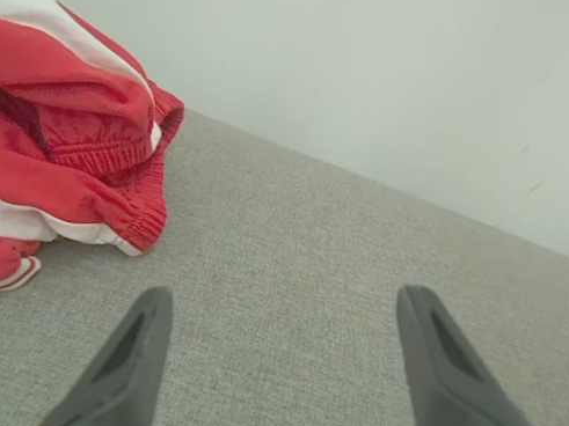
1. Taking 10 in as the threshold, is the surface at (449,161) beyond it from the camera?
Yes.
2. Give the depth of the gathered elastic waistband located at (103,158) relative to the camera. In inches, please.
I'd estimate 9.8 in.
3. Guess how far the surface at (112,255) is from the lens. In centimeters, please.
About 26.7 cm.
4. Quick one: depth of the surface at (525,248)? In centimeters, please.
45.5 cm from the camera.
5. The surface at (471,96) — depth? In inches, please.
Maybe 23.2 in.
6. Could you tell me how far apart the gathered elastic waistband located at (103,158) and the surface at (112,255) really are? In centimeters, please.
It comes to 4.8 cm.
